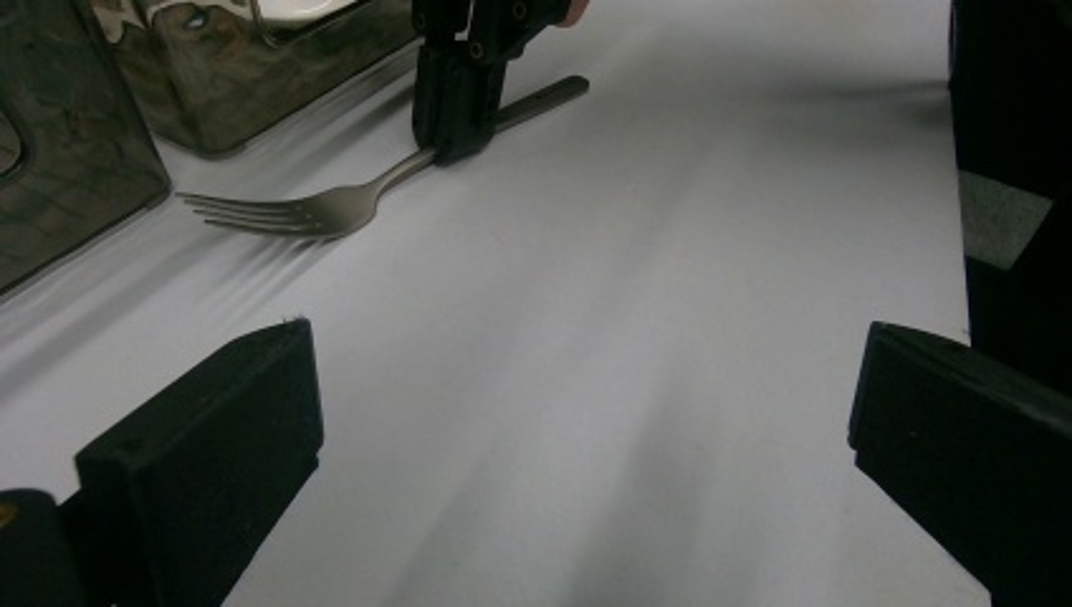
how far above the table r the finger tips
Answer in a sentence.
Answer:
To bring its tips level with the table, the hand must descend 1.8 inches.
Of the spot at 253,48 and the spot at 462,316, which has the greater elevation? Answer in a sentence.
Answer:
Of the spot at 253,48 and the spot at 462,316, the spot at 253,48 is higher.
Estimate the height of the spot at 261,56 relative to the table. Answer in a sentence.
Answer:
Relative to the table, the height of the spot at 261,56 is 1.2 inches.
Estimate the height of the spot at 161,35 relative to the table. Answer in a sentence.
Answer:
Relative to the table, the height of the spot at 161,35 is 1.9 inches.
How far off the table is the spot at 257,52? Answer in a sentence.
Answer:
Measured up from the table, the spot at 257,52 is at 1.3 inches.
